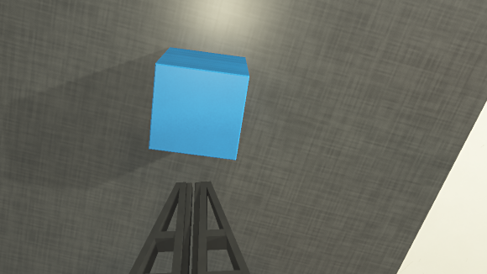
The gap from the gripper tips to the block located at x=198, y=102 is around six centimetres.
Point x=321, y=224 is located seventeen centimetres from the end effector's fingertips.
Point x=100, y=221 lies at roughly twenty-six centimetres from the camera.
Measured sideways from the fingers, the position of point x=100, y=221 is eight centimetres left.
